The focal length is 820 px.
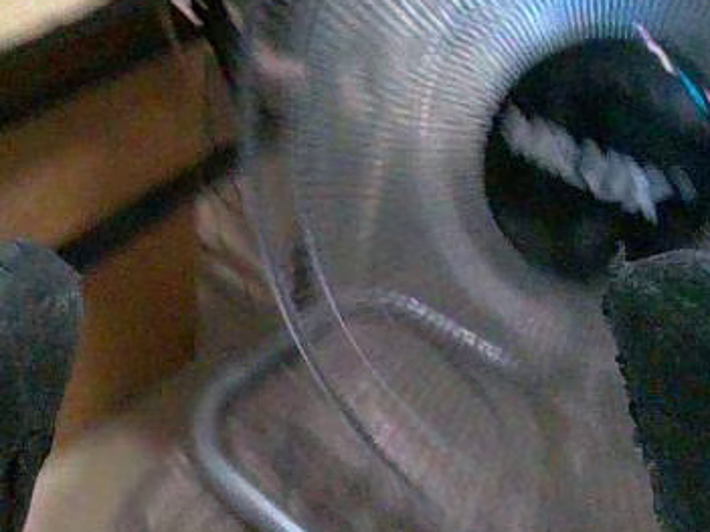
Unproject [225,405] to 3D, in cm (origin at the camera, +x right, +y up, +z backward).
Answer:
(-9.6, -10.2, -60.6)

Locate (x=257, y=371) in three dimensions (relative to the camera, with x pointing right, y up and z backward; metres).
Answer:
(-0.075, -0.080, -0.635)

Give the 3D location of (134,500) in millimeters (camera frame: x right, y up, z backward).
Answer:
(-159, -169, -591)

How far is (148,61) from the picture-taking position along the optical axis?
0.78 m

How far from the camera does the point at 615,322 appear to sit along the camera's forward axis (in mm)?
101

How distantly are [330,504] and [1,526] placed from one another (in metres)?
0.50

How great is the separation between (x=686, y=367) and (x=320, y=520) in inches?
19.23

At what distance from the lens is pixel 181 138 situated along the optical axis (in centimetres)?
84.0

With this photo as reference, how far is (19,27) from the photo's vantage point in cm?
42.5

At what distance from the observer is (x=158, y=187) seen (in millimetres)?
803

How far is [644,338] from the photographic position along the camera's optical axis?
0.09 meters

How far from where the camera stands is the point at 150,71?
2.570ft

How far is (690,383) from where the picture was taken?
0.08 meters

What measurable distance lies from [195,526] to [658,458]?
0.51m

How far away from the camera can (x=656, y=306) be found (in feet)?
0.30
